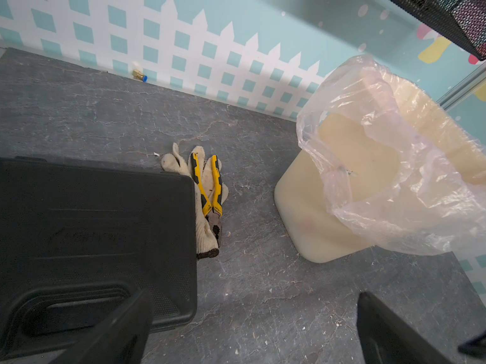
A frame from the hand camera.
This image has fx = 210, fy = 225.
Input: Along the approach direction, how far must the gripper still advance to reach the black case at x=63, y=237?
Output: Counting only the direction the gripper points, the black case at x=63, y=237 is ahead of the jaw tips by 11.2 centimeters.
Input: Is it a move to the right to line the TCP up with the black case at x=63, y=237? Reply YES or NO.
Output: NO.
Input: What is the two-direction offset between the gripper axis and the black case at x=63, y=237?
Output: To center the black case at x=63, y=237 on the tool axis, the gripper moves 19.9 centimeters to the left and 5.9 centimeters down.
